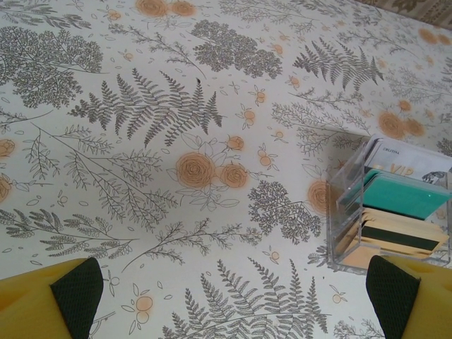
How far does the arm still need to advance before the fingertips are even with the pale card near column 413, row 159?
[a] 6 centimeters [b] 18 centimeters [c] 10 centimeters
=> [b]
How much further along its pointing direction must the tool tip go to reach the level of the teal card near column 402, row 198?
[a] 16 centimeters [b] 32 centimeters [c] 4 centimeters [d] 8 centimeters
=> [a]
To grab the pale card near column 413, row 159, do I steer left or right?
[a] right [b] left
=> [a]
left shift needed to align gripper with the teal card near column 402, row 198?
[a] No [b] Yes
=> [a]
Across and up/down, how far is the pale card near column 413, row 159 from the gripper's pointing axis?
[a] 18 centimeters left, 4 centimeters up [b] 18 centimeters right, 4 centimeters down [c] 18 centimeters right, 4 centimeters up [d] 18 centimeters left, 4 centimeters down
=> [b]
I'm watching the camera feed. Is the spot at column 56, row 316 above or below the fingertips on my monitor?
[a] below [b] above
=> [a]
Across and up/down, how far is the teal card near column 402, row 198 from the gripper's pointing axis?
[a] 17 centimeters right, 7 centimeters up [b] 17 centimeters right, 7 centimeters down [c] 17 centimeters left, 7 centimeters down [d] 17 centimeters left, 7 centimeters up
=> [b]
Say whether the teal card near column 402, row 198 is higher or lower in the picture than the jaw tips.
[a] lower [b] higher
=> [b]
